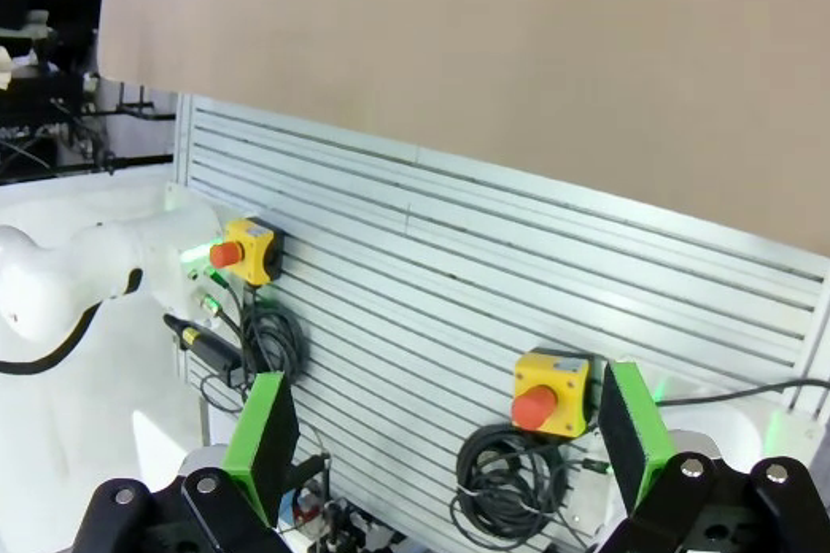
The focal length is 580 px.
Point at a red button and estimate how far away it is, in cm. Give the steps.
Position in the image: (536, 404)
Edges: (512, 408), (554, 408)
Apparent size = 554 − 512 = 42 px
Real size ≈ 4.1 cm
Depth = focal length × real size / apparent size = 580 × 4.1 / 42 = 56.6 cm
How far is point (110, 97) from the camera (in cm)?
257.7
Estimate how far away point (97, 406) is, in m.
1.081
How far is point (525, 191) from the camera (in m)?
0.621
